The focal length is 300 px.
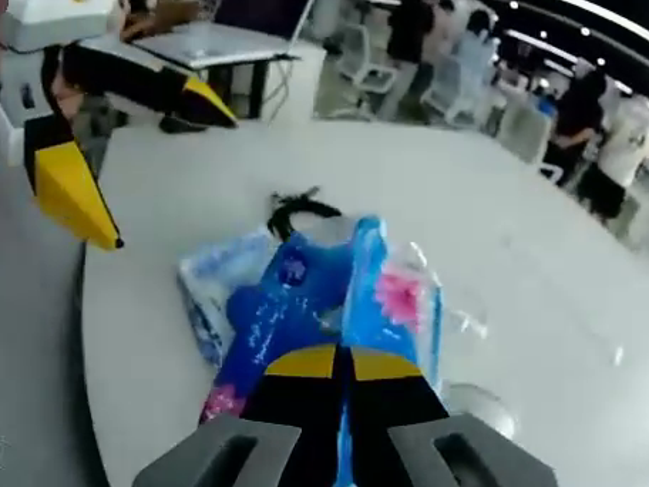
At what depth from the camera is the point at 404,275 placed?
152 millimetres

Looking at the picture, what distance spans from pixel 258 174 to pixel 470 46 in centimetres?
288.2

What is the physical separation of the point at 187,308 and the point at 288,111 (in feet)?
6.338

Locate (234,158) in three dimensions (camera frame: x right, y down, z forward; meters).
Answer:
(-0.141, -0.128, 0.440)

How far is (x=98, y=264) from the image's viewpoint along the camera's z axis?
242 mm

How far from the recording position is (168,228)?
0.303 m

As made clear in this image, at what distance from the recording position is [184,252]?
11.21 inches

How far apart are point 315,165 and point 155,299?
0.327 metres

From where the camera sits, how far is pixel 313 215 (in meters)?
0.377

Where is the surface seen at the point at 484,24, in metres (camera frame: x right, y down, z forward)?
(1.542, -2.091, 2.050)

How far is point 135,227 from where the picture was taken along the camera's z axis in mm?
290

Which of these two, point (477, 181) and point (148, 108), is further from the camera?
point (477, 181)

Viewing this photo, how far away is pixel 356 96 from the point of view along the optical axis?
8.726ft

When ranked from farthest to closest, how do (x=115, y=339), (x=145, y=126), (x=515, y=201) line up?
1. (x=515, y=201)
2. (x=145, y=126)
3. (x=115, y=339)

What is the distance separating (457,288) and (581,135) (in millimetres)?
2348

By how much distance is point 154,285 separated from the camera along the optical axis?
0.247 meters

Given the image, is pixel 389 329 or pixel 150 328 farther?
pixel 150 328

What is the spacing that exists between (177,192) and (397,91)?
9.028 ft

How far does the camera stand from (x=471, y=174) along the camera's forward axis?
62.1 centimetres

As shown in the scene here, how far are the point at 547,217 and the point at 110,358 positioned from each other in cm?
79.9

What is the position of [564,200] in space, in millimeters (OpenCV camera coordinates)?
(739, -115, 713)

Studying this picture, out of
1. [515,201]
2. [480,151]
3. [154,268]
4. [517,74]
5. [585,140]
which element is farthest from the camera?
[517,74]

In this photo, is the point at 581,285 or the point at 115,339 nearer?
the point at 115,339
